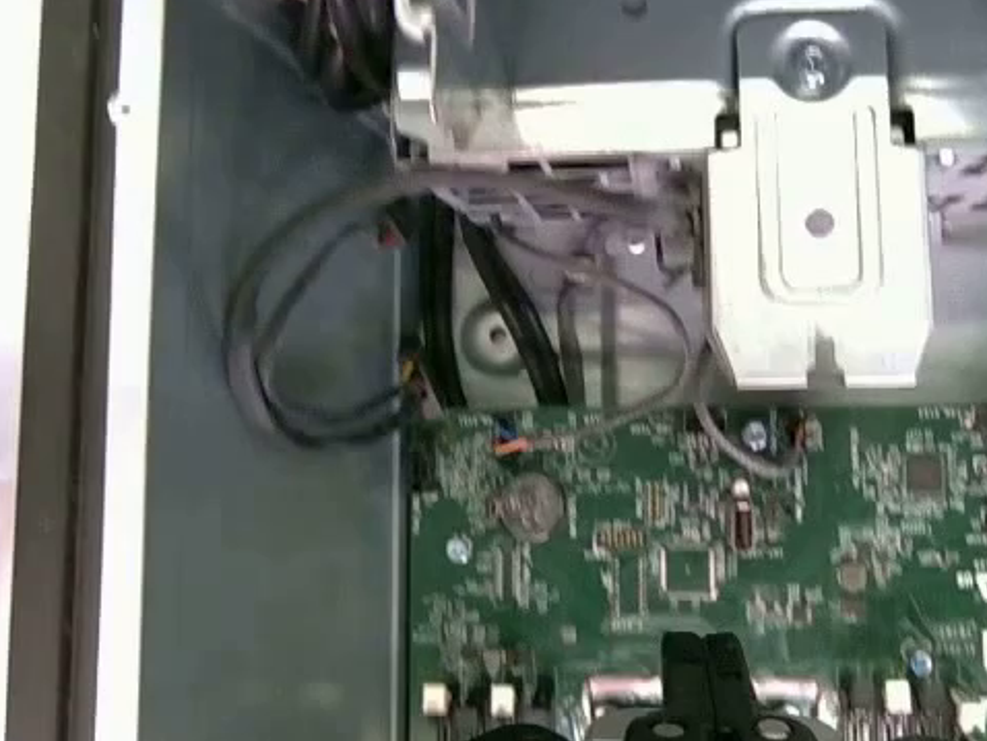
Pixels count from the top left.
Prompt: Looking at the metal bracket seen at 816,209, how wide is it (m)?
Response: Approx. 0.048 metres

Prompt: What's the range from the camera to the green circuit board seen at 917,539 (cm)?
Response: Approx. 25.3 centimetres

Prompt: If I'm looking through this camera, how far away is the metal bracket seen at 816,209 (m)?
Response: Approx. 0.180 metres

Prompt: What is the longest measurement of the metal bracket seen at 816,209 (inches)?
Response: Approx. 3.1 inches

